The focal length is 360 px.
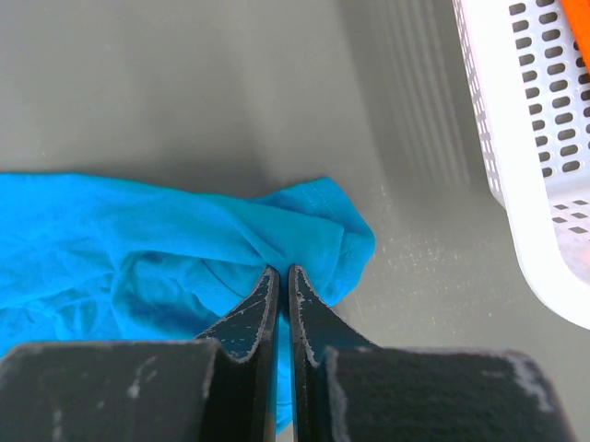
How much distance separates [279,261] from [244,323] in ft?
0.342

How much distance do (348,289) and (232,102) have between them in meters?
0.134

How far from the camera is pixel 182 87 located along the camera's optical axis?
8.85 inches

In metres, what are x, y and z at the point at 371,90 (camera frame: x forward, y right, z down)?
(0.219, 0.047, -0.081)

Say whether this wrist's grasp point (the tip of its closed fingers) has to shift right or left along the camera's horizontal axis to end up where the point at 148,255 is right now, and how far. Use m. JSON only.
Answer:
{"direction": "left", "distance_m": 0.085}

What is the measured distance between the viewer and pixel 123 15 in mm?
221

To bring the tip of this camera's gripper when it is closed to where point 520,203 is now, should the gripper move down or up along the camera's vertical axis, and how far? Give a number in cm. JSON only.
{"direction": "up", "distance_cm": 2.7}

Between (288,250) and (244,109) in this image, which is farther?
(244,109)

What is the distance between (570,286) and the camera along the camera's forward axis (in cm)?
12.4

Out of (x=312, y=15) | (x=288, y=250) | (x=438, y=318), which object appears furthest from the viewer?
(x=438, y=318)

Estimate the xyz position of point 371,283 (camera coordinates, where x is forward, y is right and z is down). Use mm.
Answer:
(234, 49, 38)

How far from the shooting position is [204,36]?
22.0cm

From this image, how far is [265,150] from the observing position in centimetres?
22.7

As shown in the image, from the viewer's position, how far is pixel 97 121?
0.230m

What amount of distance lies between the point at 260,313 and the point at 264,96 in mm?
165

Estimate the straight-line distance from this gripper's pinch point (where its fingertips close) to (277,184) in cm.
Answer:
9.2

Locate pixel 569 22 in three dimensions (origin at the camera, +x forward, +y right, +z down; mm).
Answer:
(201, 154, -113)

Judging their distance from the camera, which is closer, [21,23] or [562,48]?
[562,48]

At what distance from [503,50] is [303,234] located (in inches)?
4.70

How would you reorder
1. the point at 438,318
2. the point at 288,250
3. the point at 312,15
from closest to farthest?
the point at 288,250, the point at 312,15, the point at 438,318

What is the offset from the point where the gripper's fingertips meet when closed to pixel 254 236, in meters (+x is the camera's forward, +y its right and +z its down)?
(0.047, -0.018, -0.014)

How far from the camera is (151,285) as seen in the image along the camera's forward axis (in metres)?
0.222

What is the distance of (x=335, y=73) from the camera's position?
0.218 meters

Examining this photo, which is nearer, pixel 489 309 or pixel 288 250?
pixel 288 250

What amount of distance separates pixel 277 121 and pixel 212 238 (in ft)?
0.273

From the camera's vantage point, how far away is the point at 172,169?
0.232 metres

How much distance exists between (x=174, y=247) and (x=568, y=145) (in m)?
0.239
